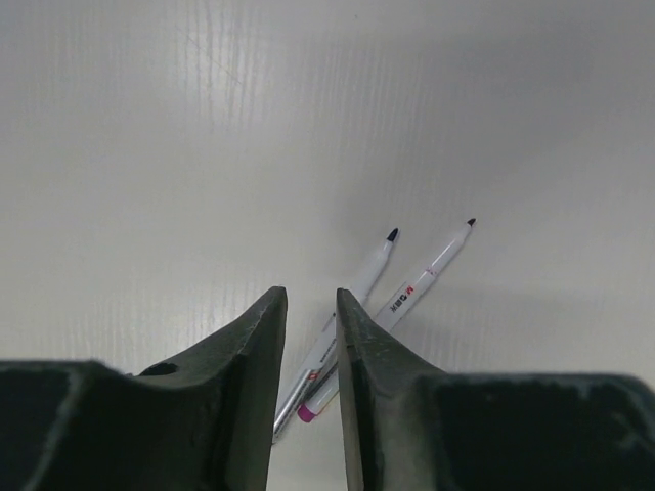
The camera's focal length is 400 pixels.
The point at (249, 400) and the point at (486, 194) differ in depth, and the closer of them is the point at (249, 400).
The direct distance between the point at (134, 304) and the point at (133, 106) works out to 101 millimetres.
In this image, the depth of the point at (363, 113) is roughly 191 millimetres.
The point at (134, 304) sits 211 millimetres from the camera.
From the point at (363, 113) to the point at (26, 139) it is 172 millimetres.
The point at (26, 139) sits 203 millimetres from the camera.
